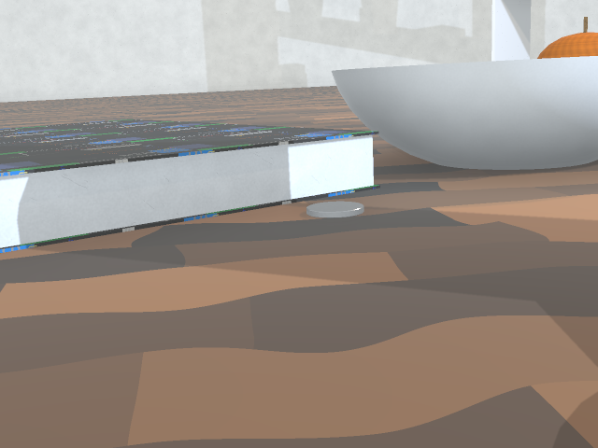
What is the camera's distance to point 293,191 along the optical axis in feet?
0.795

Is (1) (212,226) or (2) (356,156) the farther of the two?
(2) (356,156)

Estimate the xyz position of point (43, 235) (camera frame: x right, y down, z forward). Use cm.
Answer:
(-7.2, 0.3, 19.4)

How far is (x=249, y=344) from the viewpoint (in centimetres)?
11.3

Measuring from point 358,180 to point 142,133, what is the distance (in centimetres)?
10.9

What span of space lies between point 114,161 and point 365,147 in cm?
9.8

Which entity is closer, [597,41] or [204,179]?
[204,179]

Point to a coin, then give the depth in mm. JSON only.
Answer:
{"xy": [334, 209], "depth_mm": 214}

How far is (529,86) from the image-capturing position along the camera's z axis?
0.245 meters

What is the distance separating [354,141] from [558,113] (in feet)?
0.244

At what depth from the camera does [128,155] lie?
0.699ft

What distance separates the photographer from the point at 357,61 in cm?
328.0

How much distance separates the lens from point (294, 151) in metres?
0.240

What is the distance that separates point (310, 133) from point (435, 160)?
71mm

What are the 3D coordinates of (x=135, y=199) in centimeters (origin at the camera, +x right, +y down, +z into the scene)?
(-4.9, -0.7, 20.8)

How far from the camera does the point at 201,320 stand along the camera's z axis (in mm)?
126

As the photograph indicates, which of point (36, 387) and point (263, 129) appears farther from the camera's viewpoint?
point (263, 129)

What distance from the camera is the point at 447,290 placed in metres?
0.136
